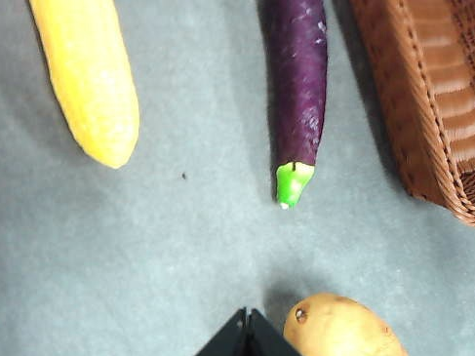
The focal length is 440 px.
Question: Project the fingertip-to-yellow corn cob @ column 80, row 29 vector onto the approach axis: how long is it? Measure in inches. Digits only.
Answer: 4.9

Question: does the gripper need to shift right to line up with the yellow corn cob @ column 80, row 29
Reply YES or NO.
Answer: NO

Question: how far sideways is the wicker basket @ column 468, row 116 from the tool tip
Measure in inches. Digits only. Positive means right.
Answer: 8.6

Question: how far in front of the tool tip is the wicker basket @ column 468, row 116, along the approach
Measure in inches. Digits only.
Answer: 13.2

